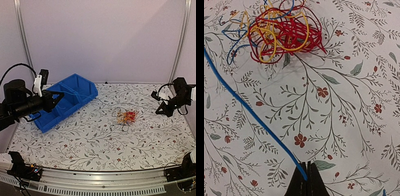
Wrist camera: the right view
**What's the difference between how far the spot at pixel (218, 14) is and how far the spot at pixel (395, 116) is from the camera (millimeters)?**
44

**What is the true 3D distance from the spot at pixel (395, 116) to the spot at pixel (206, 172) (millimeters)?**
339

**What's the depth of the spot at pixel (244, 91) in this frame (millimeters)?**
203

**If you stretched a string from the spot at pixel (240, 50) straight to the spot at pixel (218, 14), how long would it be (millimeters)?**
131

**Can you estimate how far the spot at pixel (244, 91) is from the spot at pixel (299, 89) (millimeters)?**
85

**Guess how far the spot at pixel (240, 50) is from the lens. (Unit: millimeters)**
214

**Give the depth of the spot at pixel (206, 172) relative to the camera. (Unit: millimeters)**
186

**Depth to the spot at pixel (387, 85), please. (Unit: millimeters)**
195

